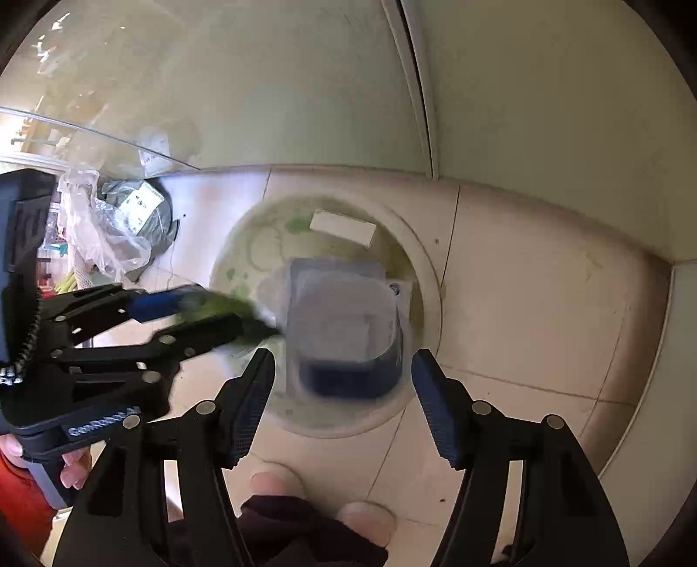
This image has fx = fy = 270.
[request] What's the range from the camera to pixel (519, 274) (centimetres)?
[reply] 22.8 cm
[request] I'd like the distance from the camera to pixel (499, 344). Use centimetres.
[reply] 23.8 cm
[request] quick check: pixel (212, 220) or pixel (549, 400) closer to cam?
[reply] pixel (549, 400)
